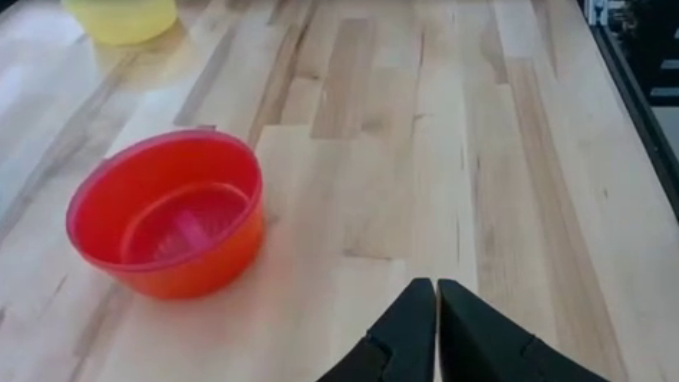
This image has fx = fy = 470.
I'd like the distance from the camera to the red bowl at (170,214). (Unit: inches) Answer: Somewhere near 15.0 inches.
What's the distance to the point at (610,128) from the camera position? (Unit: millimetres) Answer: 394 millimetres or so.
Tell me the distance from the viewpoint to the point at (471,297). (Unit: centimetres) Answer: I'd say 8.9 centimetres.
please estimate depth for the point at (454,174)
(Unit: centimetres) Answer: It's 38.6 centimetres away.
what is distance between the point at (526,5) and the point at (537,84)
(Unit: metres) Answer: 0.179 metres
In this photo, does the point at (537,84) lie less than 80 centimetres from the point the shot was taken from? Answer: yep
